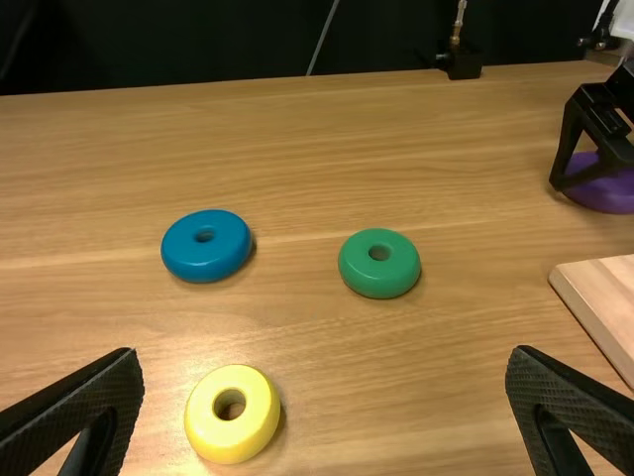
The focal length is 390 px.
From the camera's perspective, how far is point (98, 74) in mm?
583

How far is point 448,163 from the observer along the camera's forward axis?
1.285 feet

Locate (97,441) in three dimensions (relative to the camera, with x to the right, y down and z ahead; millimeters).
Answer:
(-39, 36, 67)

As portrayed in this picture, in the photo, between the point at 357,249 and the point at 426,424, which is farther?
the point at 357,249

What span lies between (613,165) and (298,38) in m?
0.470

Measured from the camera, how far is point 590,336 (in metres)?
0.238

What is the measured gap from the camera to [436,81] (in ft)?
1.806

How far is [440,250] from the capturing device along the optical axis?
299mm

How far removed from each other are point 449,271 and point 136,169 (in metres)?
0.318

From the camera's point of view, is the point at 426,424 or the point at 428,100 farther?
the point at 428,100

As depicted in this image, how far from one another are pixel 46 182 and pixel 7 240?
0.276ft

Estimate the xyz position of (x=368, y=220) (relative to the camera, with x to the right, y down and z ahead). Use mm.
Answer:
(40, -13, 327)

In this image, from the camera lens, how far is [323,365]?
229 millimetres

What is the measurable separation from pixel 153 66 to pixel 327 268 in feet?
1.586

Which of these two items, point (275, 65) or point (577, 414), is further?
point (275, 65)

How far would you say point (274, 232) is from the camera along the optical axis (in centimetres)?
31.8

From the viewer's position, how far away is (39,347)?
0.242 m

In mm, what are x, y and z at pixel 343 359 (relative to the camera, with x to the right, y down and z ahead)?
(14, 74, 232)

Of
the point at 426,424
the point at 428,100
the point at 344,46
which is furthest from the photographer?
the point at 344,46

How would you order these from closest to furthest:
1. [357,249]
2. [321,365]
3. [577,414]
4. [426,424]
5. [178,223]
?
[577,414] → [426,424] → [321,365] → [357,249] → [178,223]

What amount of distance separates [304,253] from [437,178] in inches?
6.24

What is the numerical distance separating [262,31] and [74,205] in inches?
15.03

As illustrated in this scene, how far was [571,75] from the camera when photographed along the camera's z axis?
0.560 m
